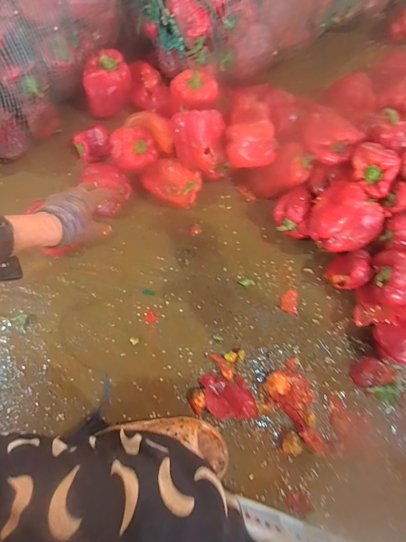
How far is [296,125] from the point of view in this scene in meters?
0.63

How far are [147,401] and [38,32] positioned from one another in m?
0.69

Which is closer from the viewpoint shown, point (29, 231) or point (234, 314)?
point (29, 231)

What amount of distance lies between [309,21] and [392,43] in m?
0.26

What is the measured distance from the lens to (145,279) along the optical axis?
2.140 ft

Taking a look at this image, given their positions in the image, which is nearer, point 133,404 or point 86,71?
point 133,404

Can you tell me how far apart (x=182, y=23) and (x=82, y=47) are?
0.710ft

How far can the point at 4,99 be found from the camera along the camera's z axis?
23.97 inches

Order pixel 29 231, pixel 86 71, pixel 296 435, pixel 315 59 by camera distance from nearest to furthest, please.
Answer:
1. pixel 29 231
2. pixel 296 435
3. pixel 86 71
4. pixel 315 59

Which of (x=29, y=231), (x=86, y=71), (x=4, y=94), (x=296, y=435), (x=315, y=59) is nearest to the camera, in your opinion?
(x=29, y=231)

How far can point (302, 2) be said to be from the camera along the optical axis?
2.150 ft

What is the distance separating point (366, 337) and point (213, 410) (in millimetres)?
310

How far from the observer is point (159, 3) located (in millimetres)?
654

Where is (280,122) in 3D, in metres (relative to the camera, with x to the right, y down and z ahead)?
(0.155, -0.298, 0.648)

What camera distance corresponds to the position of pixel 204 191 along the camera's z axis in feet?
2.29

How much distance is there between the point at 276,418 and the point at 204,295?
9.94 inches

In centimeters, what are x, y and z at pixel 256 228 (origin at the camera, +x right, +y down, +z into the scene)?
(11.2, -8.9, 67.8)

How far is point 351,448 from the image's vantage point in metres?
0.56

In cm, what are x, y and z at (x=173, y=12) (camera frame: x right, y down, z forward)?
(-5.9, -51.0, 63.7)

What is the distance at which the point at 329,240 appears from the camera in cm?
57.4

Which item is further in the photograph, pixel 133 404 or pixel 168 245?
pixel 168 245

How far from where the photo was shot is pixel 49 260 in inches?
25.58

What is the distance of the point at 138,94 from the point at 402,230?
608 mm
